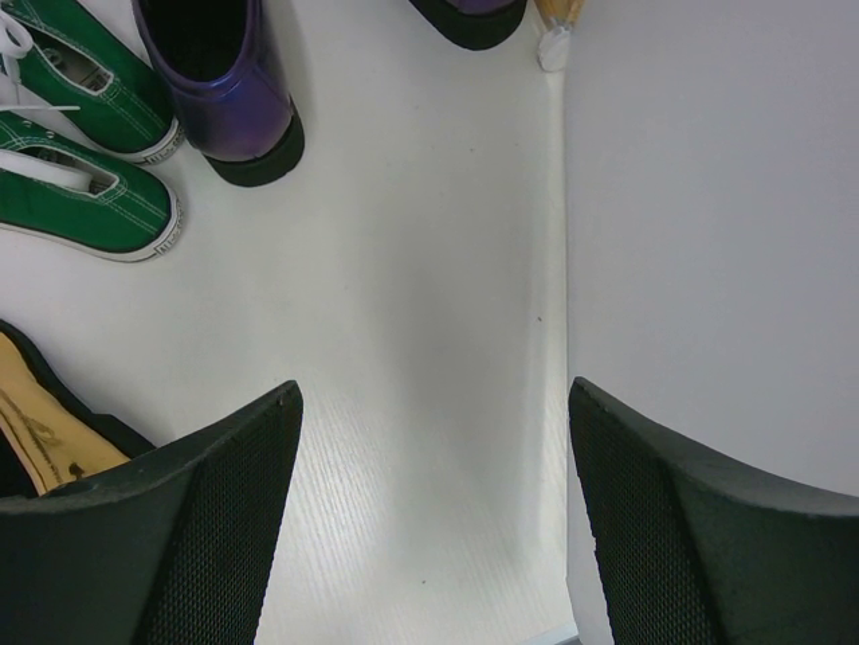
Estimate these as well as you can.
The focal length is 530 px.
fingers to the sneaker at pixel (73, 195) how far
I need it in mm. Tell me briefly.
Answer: Looks like 303 millimeters.
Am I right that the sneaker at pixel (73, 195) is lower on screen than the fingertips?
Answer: No.
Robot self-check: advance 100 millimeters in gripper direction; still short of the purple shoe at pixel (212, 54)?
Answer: yes
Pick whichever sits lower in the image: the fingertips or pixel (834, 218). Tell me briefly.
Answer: In the image, the fingertips appear lower than pixel (834, 218).
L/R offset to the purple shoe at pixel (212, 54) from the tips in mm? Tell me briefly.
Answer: Roughly 132 millimeters to the left.
